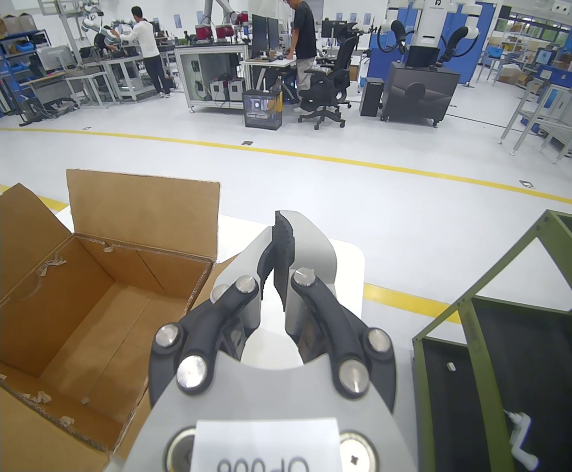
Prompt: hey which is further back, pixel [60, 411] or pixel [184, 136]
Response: pixel [184, 136]

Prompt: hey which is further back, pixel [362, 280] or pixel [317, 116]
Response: pixel [317, 116]

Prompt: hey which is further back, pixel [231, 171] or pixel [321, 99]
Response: pixel [321, 99]

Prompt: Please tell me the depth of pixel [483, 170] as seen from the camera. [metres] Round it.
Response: 2.0

